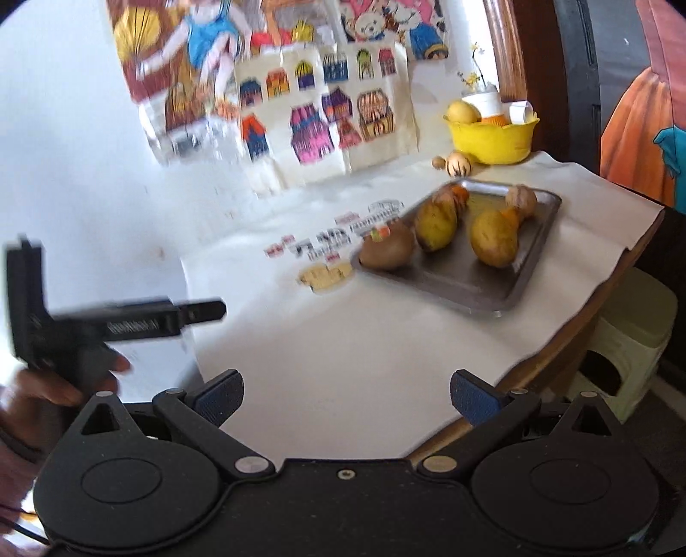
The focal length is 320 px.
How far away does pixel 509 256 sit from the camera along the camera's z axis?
0.304 m

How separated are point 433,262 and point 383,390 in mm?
181

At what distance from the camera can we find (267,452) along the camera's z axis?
226 mm

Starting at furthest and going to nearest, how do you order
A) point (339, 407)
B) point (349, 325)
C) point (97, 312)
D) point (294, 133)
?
point (294, 133), point (349, 325), point (339, 407), point (97, 312)

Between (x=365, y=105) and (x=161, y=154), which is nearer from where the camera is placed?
(x=161, y=154)

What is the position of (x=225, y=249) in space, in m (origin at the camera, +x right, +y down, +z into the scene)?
(-0.210, -0.080, 0.527)

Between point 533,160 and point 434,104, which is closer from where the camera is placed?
point 533,160

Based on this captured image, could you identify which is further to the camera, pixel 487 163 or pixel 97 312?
pixel 487 163

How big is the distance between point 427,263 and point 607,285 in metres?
0.221

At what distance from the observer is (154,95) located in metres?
0.379

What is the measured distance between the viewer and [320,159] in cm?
56.7

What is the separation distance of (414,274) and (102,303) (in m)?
0.586

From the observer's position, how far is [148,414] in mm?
73

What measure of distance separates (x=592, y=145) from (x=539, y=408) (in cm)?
92.4

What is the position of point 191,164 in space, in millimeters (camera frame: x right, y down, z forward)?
(-268, -227, 477)

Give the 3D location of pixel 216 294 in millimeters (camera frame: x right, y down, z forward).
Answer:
(-181, -1, 422)

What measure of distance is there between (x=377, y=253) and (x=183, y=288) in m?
0.423

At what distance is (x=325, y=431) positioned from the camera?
0.761 ft

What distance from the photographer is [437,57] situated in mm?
549

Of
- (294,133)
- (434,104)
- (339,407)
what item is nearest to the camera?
(339,407)

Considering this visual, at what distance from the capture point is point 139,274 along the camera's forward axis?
523mm

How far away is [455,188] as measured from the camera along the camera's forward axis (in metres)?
0.459

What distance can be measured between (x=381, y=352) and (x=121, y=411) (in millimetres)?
235
